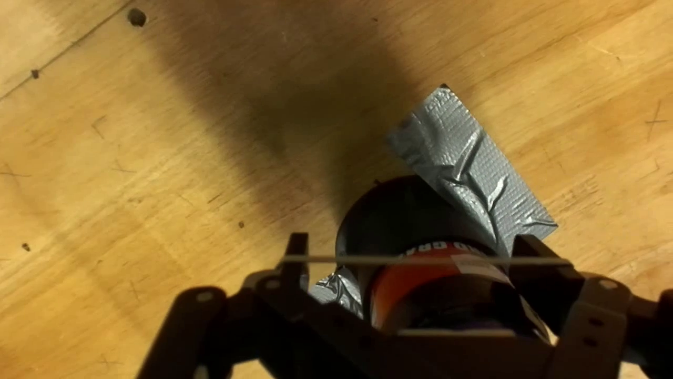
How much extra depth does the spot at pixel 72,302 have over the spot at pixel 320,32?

5.4 centimeters

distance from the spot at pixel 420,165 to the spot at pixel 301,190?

7.9 centimeters

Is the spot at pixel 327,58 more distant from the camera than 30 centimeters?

nope

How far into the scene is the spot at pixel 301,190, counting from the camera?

25.2 centimeters

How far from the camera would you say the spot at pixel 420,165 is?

24.7 centimeters

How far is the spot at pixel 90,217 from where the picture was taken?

25.7 centimeters

